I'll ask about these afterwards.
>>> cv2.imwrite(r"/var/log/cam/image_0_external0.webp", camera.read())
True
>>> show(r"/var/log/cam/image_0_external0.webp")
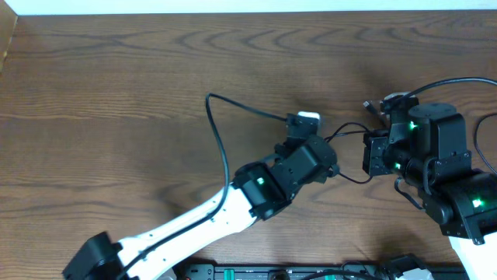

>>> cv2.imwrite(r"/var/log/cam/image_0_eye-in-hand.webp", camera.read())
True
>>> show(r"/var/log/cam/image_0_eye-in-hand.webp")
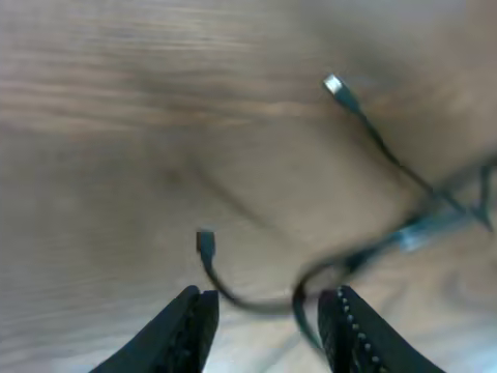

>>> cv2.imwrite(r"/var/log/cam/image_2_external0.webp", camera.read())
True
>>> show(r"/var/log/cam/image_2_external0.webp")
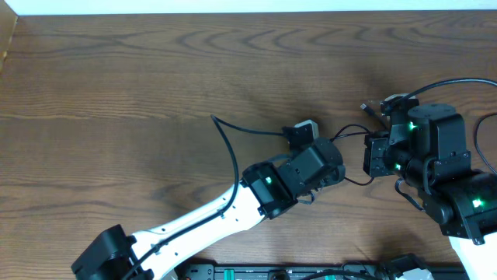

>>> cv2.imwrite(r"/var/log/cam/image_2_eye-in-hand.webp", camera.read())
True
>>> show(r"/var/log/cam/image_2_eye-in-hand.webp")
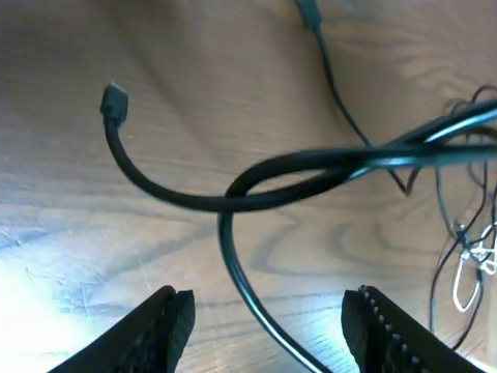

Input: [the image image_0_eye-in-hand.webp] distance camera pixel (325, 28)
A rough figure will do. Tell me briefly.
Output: Pixel (325, 28) sits about 38 centimetres away.
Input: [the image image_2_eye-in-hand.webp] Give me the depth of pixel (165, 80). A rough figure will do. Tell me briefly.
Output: Depth: 24 centimetres.
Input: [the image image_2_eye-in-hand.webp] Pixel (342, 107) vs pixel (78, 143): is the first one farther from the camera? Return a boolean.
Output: true
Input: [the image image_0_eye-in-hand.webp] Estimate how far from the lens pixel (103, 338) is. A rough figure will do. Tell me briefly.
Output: Roughly 23 centimetres from the viewpoint.
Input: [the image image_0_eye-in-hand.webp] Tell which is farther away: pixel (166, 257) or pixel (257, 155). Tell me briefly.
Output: pixel (257, 155)
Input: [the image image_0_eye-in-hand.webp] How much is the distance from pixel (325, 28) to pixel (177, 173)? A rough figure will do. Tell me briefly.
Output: Roughly 24 centimetres.
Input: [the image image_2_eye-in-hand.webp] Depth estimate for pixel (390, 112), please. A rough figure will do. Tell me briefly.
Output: The depth is 39 centimetres.
